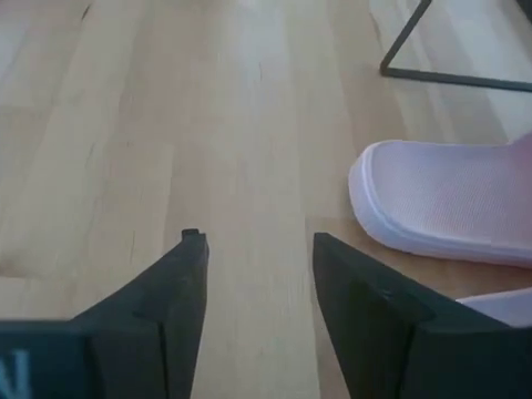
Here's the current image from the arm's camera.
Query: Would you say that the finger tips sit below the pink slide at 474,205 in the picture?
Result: yes
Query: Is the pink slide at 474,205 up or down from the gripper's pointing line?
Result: down
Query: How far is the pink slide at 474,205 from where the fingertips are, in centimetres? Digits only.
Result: 21.5
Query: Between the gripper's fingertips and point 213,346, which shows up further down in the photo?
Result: point 213,346
